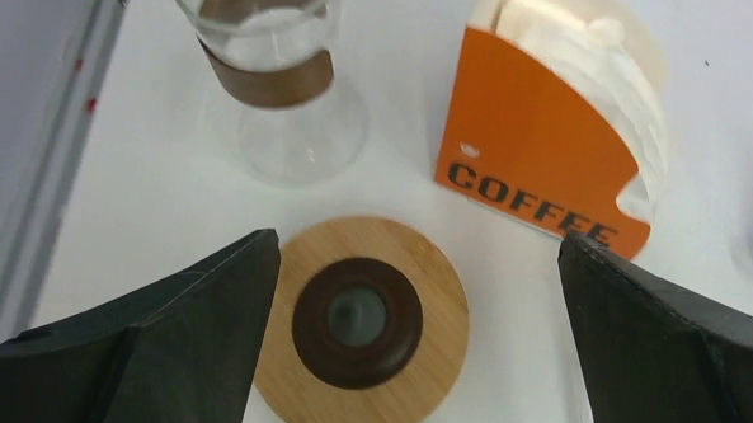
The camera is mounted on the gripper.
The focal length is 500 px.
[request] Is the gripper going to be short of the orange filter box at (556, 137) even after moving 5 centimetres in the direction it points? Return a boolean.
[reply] true
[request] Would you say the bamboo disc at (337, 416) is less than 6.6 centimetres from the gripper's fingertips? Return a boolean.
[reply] false
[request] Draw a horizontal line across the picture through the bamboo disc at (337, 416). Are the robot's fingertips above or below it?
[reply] above
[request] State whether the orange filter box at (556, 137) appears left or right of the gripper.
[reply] right
